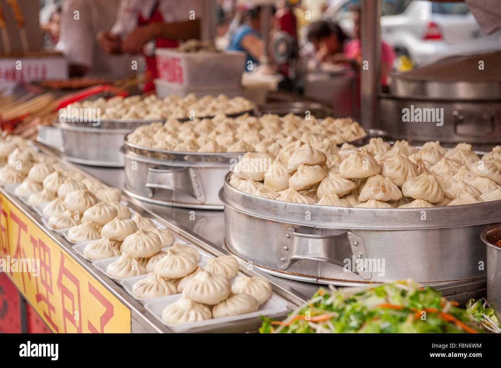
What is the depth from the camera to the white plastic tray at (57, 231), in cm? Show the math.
Edge pixels: (41, 218), (66, 231)
True size across the view ~ 11.2 cm
Apparent size = sqrt((66 - 41)**2 + (231 - 218)**2) = 28 px
Focal length ~ 560 px
Depth = focal length * true size / apparent size = 560 * 11.2 / 28 = 224.0 cm
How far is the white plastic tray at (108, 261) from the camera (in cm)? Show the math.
Edge pixels: (103, 273), (204, 251)
True size across the view ~ 33.7 cm
Apparent size = sqrt((204 - 103)**2 + (273 - 251)**2) = 103 px
Depth = focal length * true size / apparent size = 560 * 33.7 / 103 = 183.2 cm
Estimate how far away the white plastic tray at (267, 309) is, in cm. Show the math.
Edge pixels: (148, 312), (288, 311)
True size across the view ~ 36.9 cm
Apparent size = sqrt((288 - 148)**2 + (312 - 311)**2) = 140 px
Depth = focal length * true size / apparent size = 560 * 36.9 / 140 = 147.6 cm
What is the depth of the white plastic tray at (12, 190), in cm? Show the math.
Edge pixels: (3, 186), (18, 186)
True size across the view ~ 7.5 cm
Apparent size = 18 - 3 = 15 px
Depth = focal length * true size / apparent size = 560 * 7.5 / 15 = 280.0 cm
